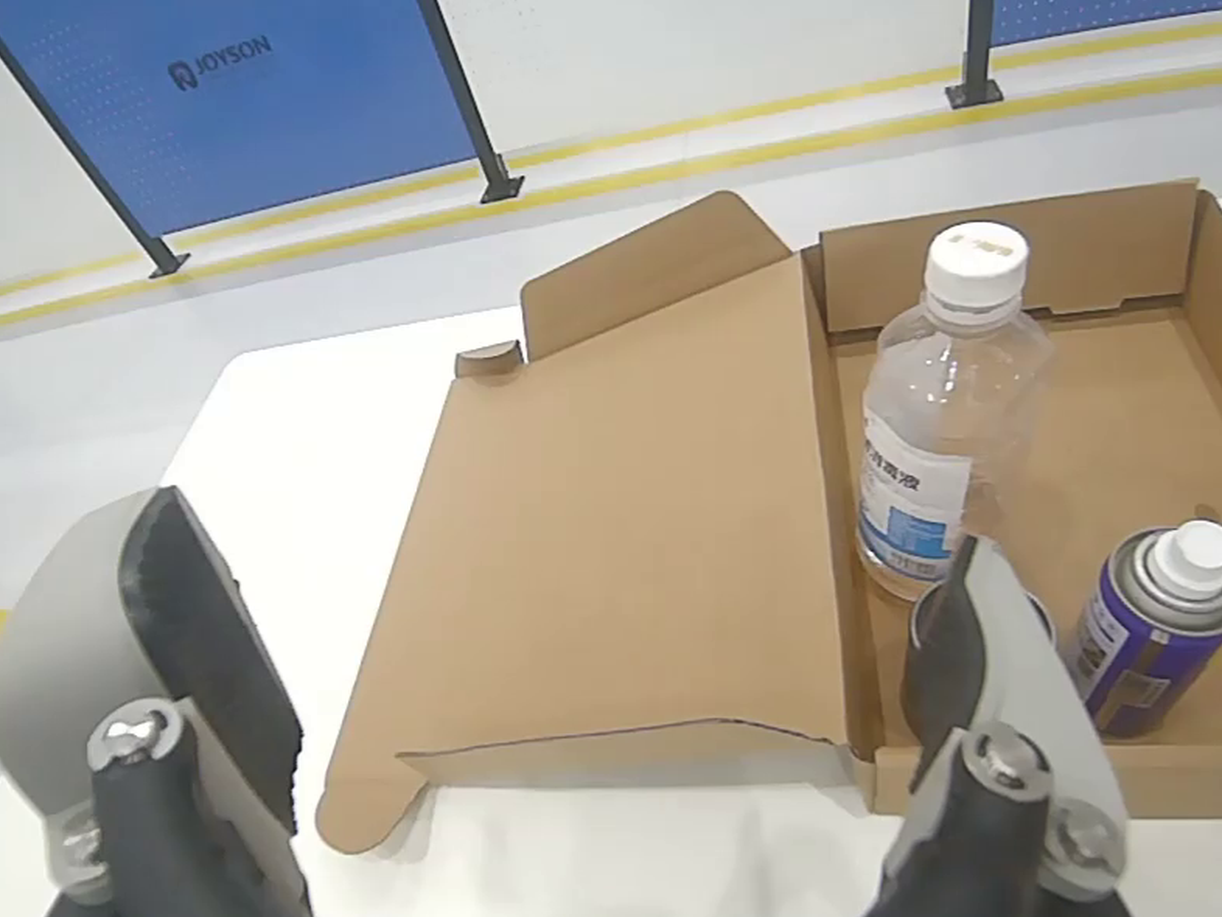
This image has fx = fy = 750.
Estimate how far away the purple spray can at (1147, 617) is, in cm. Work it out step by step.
Physical size ≈ 4.5 cm
Opposite edges: (1098, 577), (1206, 666)
Size in pixels = √((1206 − 1098)² + (666 − 577)²) = 140 px
Distance from the camera = focal length × physical size / size in pixels = 750 × 4.5 / 140 = 24.1 cm
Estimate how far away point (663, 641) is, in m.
0.338
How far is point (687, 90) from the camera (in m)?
2.235
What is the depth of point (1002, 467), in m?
0.278
